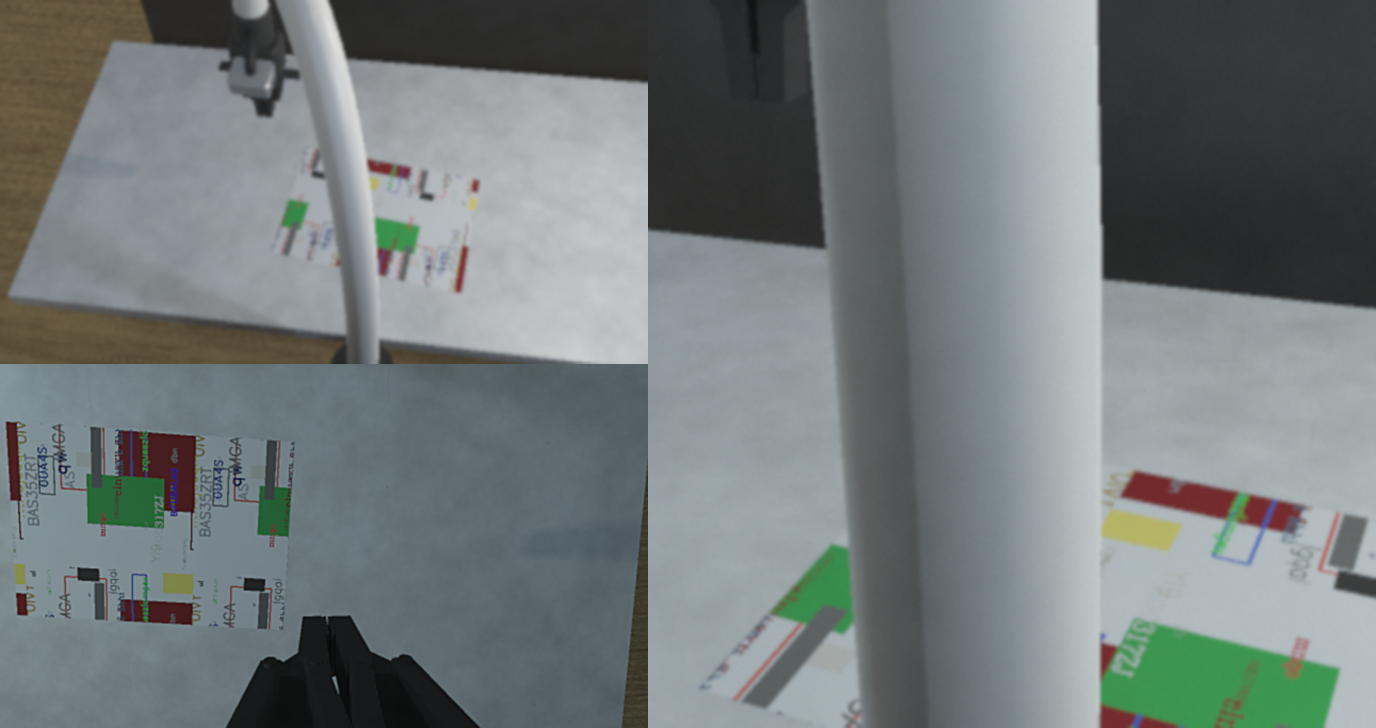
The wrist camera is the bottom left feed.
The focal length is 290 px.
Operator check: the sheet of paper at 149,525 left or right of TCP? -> left
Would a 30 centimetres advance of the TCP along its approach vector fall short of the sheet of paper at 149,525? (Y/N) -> N
